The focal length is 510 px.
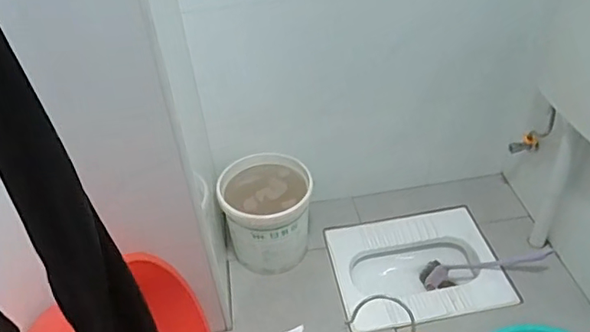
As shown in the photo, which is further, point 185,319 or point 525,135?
point 525,135

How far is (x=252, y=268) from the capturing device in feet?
5.52

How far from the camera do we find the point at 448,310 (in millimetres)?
1617

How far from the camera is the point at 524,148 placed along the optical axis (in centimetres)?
174.0

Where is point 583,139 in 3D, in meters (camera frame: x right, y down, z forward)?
(0.784, -0.072, 1.383)

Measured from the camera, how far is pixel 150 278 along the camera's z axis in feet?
4.21

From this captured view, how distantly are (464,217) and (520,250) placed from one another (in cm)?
23.6

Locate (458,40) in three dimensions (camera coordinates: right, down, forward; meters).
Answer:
(0.613, -0.471, 1.911)

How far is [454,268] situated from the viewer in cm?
178.5

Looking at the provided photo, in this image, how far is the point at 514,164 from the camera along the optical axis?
6.072 feet

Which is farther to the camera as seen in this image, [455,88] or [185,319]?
[455,88]

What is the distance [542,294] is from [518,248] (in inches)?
9.37

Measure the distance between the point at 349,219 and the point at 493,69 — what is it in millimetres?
745

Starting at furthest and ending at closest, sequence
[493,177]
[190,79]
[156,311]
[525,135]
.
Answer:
1. [493,177]
2. [525,135]
3. [190,79]
4. [156,311]

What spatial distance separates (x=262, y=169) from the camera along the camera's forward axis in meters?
1.71

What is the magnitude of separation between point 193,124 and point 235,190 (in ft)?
0.88

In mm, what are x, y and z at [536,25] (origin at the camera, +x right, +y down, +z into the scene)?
(741, -432, 1568)

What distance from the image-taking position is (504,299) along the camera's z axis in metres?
1.62

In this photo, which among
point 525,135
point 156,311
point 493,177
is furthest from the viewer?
point 493,177

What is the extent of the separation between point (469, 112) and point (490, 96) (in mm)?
114

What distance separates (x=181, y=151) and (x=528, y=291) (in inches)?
47.94

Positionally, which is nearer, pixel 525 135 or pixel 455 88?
pixel 525 135

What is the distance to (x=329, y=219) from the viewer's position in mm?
1861
